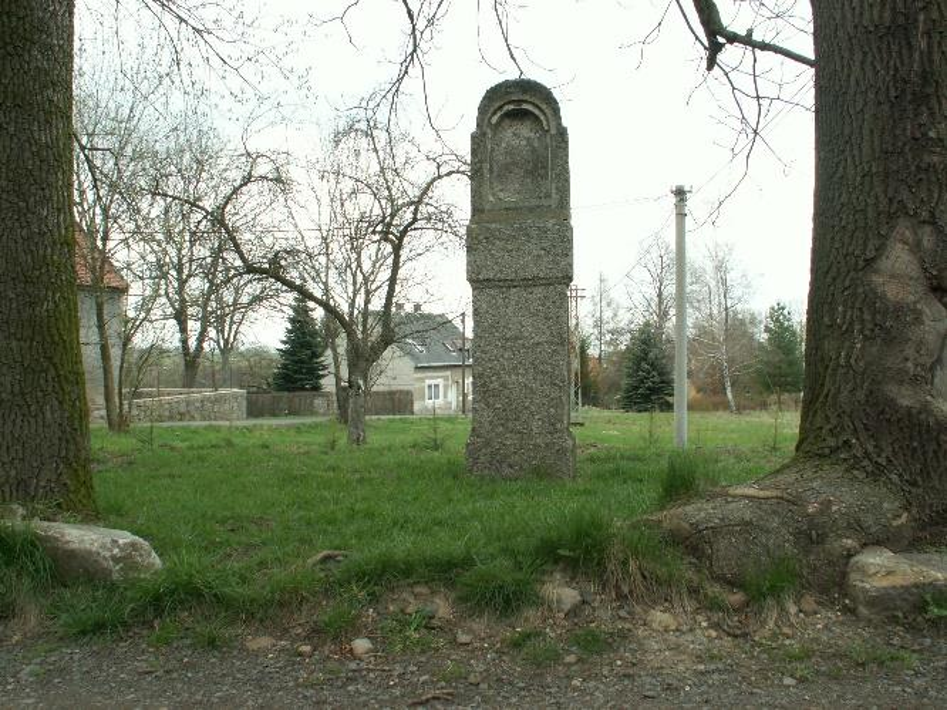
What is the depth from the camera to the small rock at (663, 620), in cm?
367.9
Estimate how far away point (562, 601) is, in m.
3.79
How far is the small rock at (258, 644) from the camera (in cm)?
361.4
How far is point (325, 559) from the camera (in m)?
4.33
